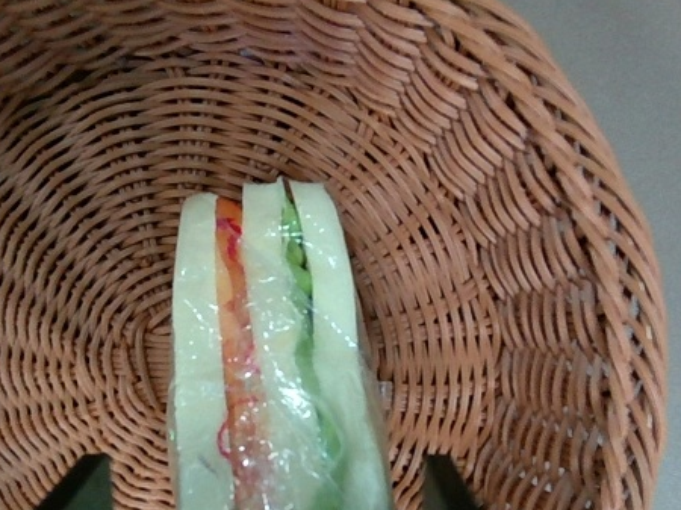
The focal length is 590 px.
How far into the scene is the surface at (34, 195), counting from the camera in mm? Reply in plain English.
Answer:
The camera is 212 mm from the surface at (34, 195).
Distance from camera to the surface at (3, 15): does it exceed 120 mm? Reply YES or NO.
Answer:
YES
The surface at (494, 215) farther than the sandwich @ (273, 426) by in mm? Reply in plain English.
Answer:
47 mm, approximately.
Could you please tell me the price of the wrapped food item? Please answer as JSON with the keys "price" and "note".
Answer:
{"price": null, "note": "The price can't be told from the photo."}
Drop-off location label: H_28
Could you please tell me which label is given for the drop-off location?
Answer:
The drop-off location label is H_28.
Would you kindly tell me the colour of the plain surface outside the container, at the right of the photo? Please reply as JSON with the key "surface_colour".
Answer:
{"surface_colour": "grey"}
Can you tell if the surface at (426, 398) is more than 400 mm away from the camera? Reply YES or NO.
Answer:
NO
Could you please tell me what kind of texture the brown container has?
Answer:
A woven, wicker-like texture
